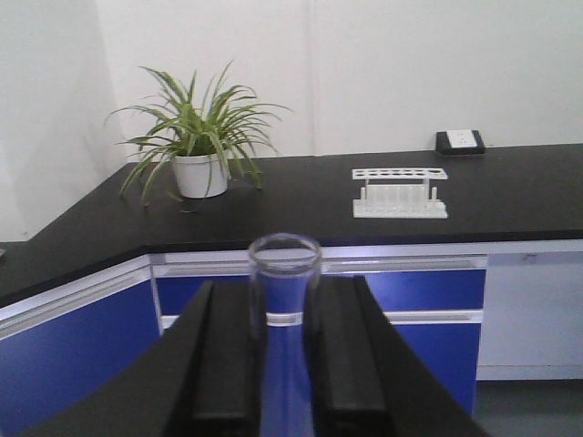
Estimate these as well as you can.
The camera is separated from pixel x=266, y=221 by 108 centimeters.
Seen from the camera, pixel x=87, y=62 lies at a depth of 140 centimeters.
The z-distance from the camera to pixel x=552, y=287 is 140 centimeters.
